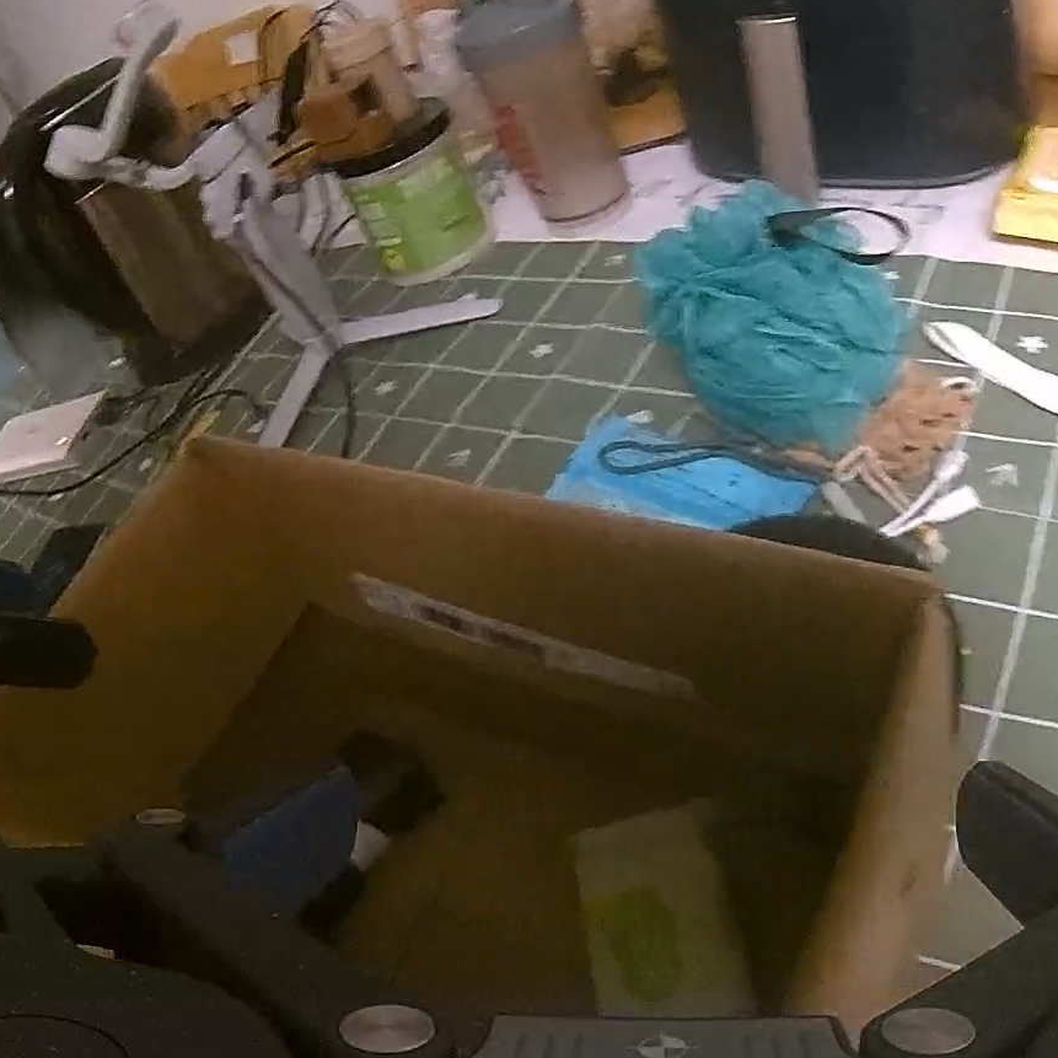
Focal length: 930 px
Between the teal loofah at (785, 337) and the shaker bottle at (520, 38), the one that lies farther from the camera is the shaker bottle.
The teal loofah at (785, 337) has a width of 8.8 centimetres.
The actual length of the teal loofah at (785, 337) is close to 12.4 centimetres.
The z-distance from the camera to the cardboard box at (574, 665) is 26.6 centimetres.
